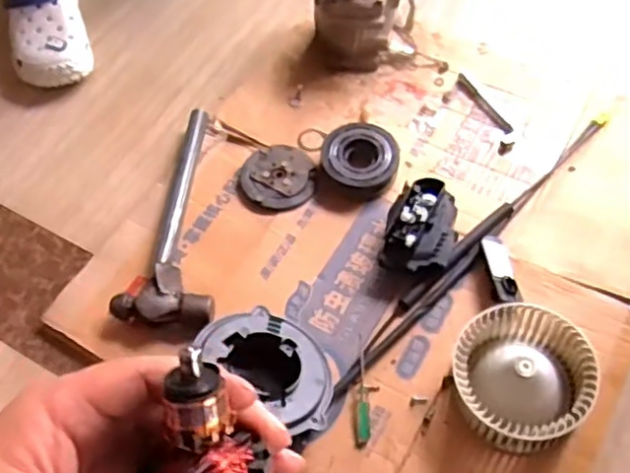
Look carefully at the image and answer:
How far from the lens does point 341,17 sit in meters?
0.973

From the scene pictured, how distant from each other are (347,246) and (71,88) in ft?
1.767

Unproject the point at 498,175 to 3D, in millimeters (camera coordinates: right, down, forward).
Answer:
(251, -83, 918)

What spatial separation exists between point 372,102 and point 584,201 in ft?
1.096

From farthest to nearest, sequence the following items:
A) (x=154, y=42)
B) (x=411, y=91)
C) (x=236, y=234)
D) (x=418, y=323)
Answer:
(x=154, y=42)
(x=411, y=91)
(x=236, y=234)
(x=418, y=323)

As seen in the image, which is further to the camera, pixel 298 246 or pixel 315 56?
pixel 315 56

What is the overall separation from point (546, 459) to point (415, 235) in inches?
11.19

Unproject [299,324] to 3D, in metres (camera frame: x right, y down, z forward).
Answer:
(-0.018, 0.106, 0.810)

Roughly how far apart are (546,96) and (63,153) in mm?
726

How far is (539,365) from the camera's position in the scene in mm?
698

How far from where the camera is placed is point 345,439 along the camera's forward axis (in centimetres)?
73.6

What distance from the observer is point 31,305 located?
866 mm

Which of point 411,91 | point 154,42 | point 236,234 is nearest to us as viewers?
point 236,234

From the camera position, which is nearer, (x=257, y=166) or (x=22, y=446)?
(x=22, y=446)

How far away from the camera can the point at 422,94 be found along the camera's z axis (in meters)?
1.018

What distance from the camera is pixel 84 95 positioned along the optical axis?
3.497ft

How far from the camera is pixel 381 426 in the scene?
0.739 m

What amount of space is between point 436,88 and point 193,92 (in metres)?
0.377

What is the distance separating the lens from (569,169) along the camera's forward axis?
91.2 centimetres

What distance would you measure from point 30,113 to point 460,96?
67.1 cm

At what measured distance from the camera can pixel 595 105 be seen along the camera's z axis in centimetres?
97.2

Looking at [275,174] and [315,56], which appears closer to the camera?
[275,174]

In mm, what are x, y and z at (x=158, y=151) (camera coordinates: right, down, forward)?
(-231, -126, 995)
